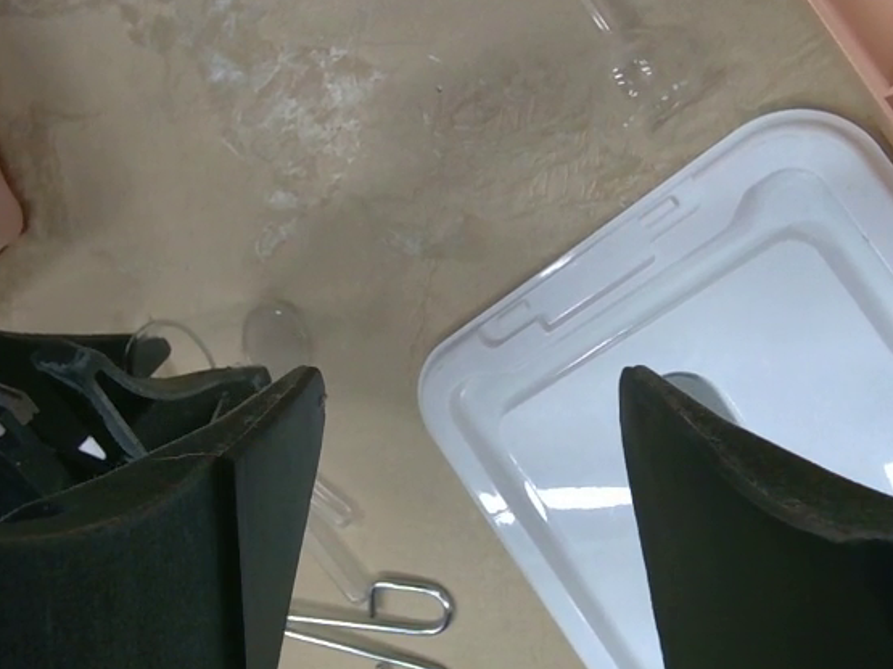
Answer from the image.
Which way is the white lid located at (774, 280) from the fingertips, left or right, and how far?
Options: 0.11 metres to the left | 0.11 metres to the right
0.11 metres to the right
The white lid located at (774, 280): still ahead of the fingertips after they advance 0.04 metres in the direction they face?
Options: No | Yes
Yes
